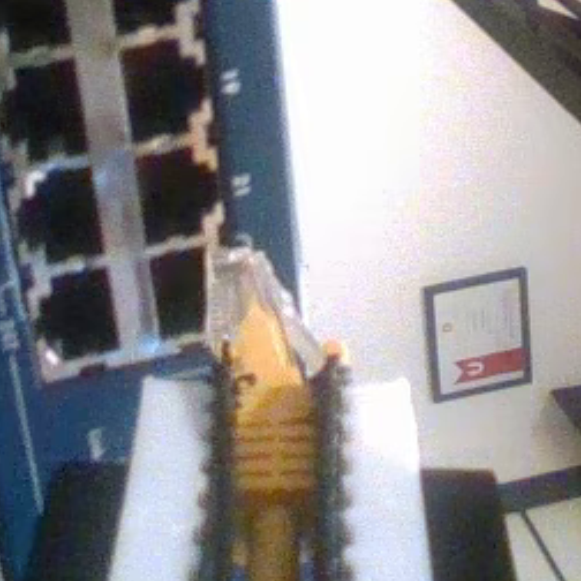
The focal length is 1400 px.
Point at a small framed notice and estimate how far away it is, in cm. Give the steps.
Position in the image: (476, 337)
Endpoints: (424, 340), (528, 330)
Span in the image = sqrt((528 - 424)^2 + (340 - 330)^2) = 104 px
Real span ≈ 31.3 cm
Distance = focal length * real span / span in the image = 1400 * 31.3 / 104 = 421.3 cm
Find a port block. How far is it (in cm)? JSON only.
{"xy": [70, 19], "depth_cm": 15.7}
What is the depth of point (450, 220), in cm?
379.6
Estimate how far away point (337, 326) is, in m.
3.826
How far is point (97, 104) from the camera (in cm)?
16.2
